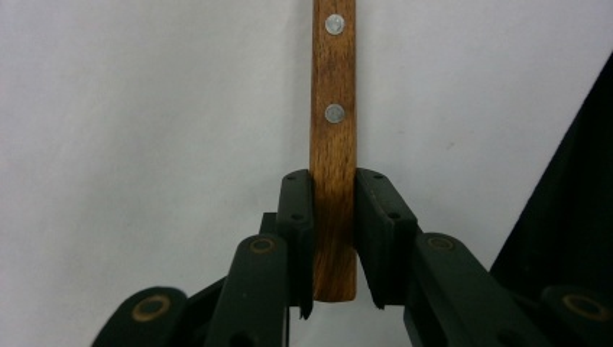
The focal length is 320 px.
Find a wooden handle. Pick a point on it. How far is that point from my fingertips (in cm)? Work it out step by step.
Where the fingertips would meet: at (332, 194), depth ≈ 11.4 cm
Wooden handle: at (333, 87), depth ≈ 8.4 cm
Ahead = object depth - fingertip depth = 8.4 - 11.4 = -3.0 cm
Right of the fingertips ≈ -0.2 cm
Down from the fingertips ≈ -3.0 cm
Distance = sqrt(ahead^2 + right^2 + down^2) = sqrt((-3.0)^2 + (-0.2)^2 + (-3.0)^2) = 4.2 cm
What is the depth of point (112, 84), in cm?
11.4
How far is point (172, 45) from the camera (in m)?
0.113
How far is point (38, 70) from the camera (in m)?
0.114
